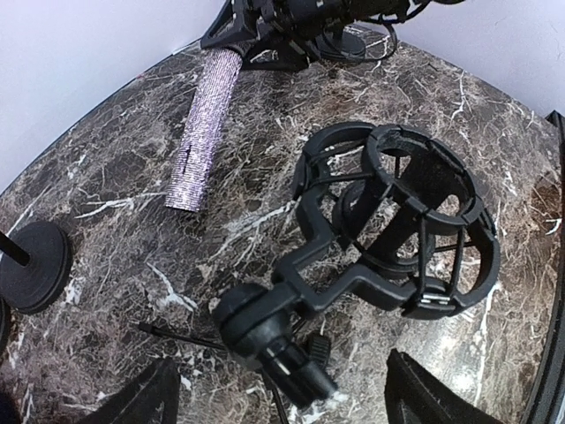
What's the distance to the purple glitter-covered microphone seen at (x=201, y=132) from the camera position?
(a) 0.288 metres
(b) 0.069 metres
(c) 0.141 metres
a
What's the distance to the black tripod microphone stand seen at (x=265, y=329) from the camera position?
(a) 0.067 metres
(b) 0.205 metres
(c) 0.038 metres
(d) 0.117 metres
a
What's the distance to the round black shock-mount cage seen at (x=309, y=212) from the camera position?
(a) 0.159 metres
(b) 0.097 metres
b
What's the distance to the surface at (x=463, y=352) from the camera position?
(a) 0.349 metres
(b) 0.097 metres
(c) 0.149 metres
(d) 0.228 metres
d
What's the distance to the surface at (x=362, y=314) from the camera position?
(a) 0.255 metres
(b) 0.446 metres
a
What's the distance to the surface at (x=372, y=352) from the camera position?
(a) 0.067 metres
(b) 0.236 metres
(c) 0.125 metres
b
